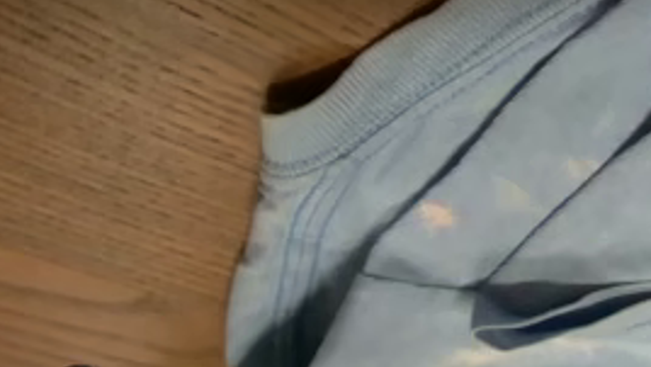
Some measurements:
The camera is separated from pixel [49, 307] by 25.6 cm.
Pixel [508, 35] appears at a camera distance of 18.3 cm.
The z-distance from the camera to pixel [66, 195] is 22.7 cm.
The distance between the camera and pixel [120, 266] comes out to 24.3 cm.
The z-distance from the camera to pixel [576, 61] is 18.5 cm.
The range from the camera to pixel [365, 137] is 20.1 cm.
The distance from the camera to pixel [64, 113] is 20.9 cm.
